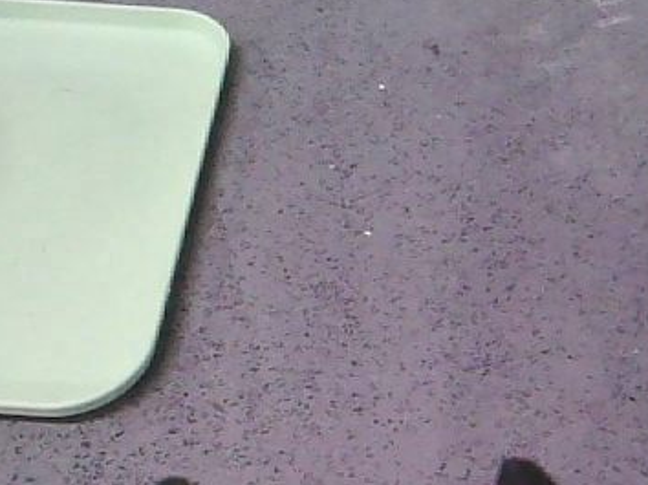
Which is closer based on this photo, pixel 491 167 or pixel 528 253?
pixel 528 253

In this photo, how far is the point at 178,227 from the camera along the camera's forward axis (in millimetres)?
396

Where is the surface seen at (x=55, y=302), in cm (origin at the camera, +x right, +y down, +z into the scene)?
(-11.2, 2.5, 37.8)

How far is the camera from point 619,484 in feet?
1.064

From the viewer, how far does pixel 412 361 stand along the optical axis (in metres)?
0.362

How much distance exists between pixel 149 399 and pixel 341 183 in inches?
5.76

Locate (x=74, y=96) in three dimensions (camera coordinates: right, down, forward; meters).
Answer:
(-0.129, -0.075, 0.474)

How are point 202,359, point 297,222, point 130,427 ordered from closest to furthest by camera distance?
point 130,427 → point 202,359 → point 297,222

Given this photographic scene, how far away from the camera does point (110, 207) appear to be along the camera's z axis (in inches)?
16.45

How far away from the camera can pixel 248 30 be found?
0.526 m

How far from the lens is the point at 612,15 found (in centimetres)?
54.0

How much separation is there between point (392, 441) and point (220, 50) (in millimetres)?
254

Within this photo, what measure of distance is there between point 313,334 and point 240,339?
3.0 cm

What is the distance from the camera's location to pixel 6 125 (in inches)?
17.94

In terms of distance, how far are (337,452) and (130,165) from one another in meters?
0.184

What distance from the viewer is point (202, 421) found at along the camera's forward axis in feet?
1.121

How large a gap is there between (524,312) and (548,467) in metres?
0.075

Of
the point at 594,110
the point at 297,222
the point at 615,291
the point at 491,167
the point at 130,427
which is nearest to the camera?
the point at 130,427

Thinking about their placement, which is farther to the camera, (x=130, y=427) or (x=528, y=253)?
(x=528, y=253)

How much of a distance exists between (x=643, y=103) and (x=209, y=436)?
0.295m

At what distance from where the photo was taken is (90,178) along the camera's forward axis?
0.431 meters

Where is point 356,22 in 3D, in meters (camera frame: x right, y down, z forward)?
(0.019, -0.128, 0.533)
